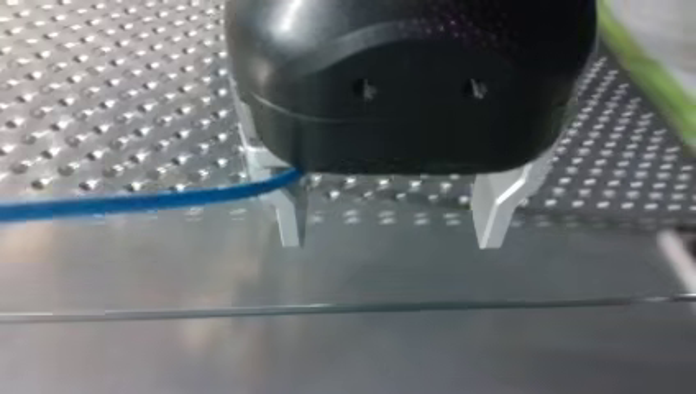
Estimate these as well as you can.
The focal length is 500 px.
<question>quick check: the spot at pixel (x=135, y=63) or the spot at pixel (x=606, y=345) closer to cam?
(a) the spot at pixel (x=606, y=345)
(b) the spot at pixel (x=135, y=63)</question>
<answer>a</answer>
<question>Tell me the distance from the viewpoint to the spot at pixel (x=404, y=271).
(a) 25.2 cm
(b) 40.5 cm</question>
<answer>a</answer>
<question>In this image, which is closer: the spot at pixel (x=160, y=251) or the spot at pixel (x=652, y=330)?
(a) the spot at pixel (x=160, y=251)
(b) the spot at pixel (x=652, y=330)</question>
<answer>a</answer>
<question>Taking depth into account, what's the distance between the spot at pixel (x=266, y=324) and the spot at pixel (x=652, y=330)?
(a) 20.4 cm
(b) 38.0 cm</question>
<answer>a</answer>
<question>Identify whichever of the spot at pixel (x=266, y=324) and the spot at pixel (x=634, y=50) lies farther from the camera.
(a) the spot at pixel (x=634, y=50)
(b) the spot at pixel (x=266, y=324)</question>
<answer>a</answer>
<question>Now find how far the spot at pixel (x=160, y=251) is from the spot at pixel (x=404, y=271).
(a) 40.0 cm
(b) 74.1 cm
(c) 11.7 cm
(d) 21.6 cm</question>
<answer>c</answer>
